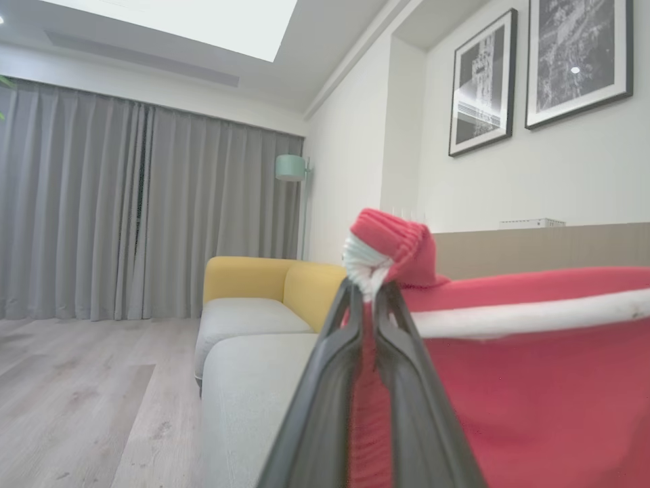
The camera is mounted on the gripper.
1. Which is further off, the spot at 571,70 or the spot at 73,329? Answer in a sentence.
I'd go with the spot at 73,329.
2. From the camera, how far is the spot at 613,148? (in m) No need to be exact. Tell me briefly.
About 1.0 m from the camera.
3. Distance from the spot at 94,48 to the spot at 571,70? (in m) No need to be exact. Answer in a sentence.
It's about 3.6 m.
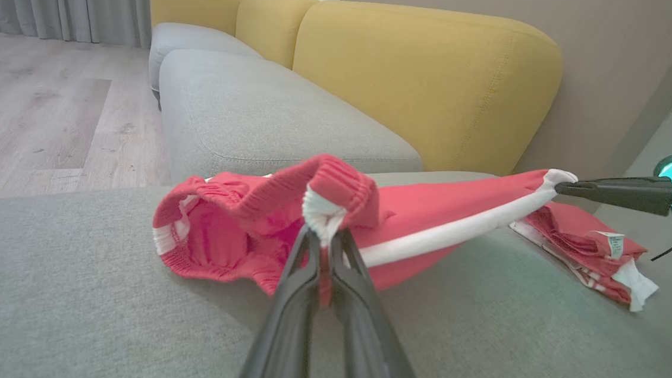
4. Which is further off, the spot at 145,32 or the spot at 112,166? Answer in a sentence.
I'd go with the spot at 145,32.
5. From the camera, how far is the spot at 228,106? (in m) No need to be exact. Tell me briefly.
About 0.7 m from the camera.
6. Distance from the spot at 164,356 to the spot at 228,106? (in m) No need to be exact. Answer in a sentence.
It's about 0.6 m.
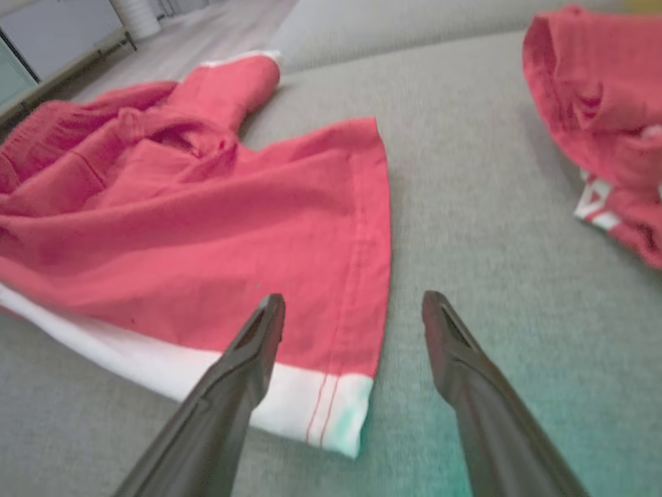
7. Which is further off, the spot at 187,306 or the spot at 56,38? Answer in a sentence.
I'd go with the spot at 56,38.
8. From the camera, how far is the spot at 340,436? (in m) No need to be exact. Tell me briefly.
About 0.1 m from the camera.
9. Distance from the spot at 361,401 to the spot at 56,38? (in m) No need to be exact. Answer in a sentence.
It's about 2.8 m.
